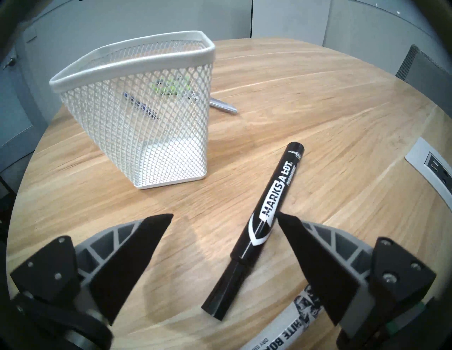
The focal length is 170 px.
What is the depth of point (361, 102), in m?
0.284
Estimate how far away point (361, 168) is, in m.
0.174
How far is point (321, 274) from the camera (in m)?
0.067
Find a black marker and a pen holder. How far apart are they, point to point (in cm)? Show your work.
Black marker: at (248, 247), depth ≈ 11.3 cm
Pen holder: at (137, 94), depth ≈ 8.6 cm
Gap in the image plane ≈ 11.1 cm
Depth gap = 11.3 - 8.6 = 2.7 cm
Distance = √(gap in the image plane² + depth gap²) = √(11.1² + 2.7²) = 11.4 cm
